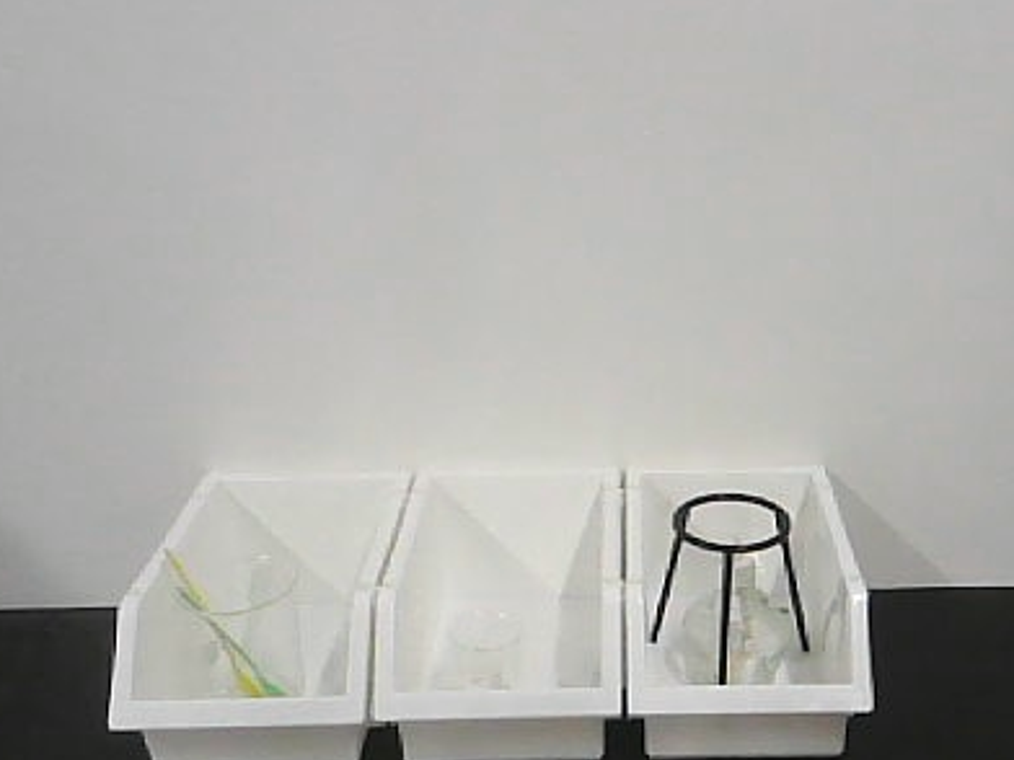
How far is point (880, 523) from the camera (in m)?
1.005
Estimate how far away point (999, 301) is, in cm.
93.6
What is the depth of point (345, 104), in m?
0.863
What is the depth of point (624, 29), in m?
0.849
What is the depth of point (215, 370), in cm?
93.8
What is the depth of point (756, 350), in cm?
94.6
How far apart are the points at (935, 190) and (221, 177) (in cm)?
49.9
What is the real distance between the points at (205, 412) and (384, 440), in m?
0.133
